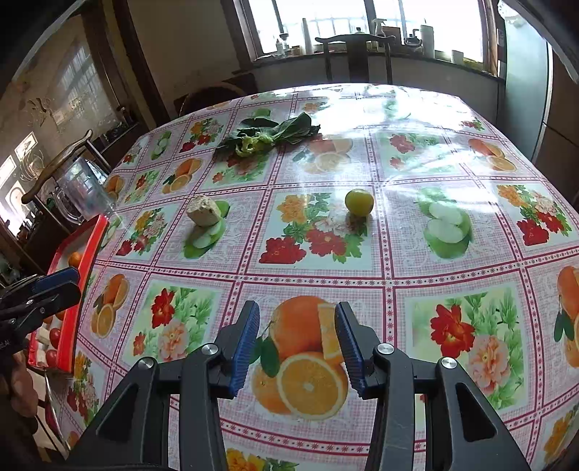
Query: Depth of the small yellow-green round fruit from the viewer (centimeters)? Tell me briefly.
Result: Roughly 19.1 cm from the viewpoint.
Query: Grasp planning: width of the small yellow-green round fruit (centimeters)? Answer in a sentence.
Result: I'd say 2.6 cm.
